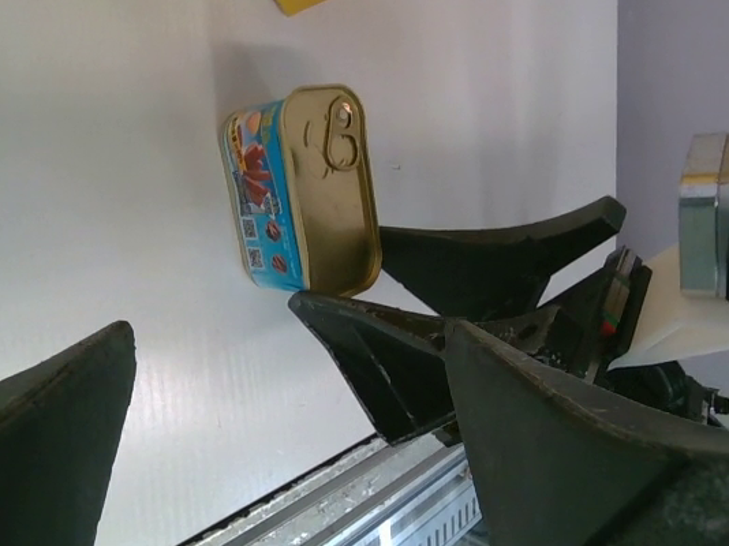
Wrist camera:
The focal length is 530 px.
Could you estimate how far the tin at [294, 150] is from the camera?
I'd estimate 23.6 centimeters.

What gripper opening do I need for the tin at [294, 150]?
7.0 centimeters

